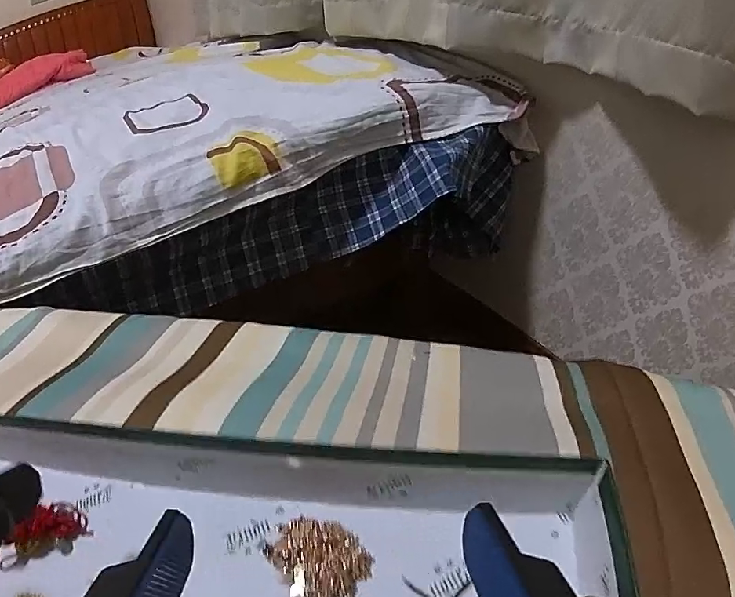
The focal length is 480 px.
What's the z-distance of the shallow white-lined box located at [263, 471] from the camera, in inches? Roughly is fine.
Around 6 in.
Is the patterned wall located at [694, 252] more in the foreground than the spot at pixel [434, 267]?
Yes.
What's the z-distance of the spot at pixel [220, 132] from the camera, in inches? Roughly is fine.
I'd estimate 21 in.
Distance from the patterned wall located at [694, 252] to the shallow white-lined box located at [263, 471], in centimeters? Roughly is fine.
65 cm
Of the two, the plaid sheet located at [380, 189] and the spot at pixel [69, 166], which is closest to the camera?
It's the spot at pixel [69, 166].
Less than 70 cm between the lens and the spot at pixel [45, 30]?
No.
